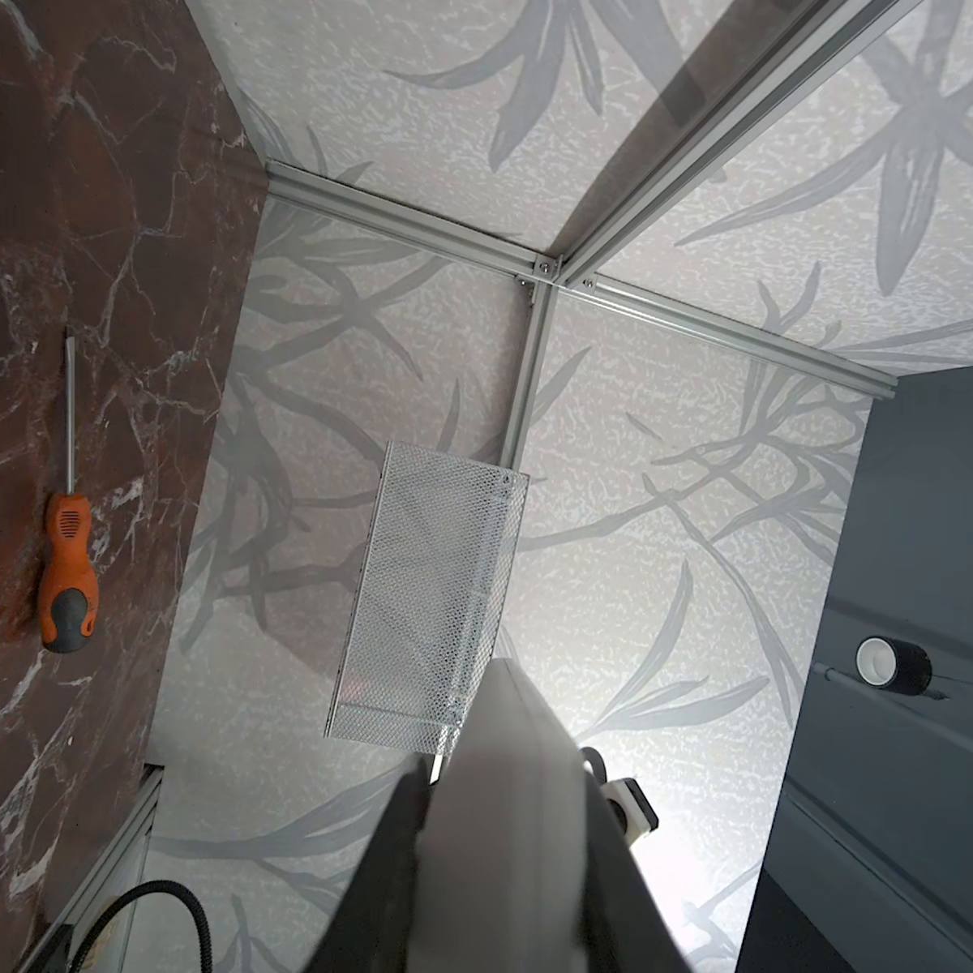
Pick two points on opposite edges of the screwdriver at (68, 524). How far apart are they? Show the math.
Physical size ≈ 19.2 cm
Edges: (68, 335), (68, 652)
Size in the image = 652 − 335 = 317 px
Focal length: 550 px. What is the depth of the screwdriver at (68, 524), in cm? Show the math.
Distance from the camera = focal length × physical size ÷ size in the image = 550 × 19.2 ÷ 317 = 33.3 cm
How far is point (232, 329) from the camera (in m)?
0.616
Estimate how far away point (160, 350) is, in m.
0.453
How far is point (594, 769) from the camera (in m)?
0.559
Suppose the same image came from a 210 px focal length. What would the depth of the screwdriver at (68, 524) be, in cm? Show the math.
Distance from the camera = focal length × physical size ÷ size in the image = 210 × 19.2 ÷ 317 = 12.7 cm
